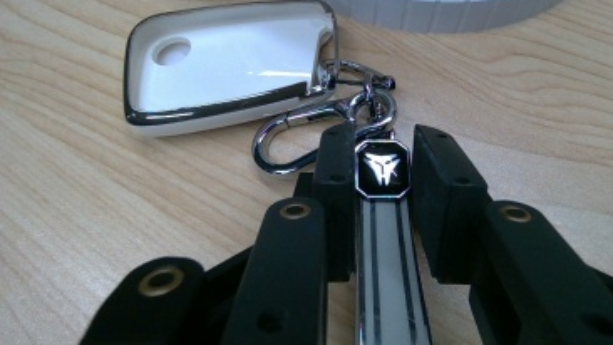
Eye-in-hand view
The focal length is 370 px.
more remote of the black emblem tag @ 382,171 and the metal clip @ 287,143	The metal clip.
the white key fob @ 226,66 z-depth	11.6cm.
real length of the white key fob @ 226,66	5.9cm.
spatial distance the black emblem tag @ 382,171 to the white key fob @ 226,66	6.1cm.
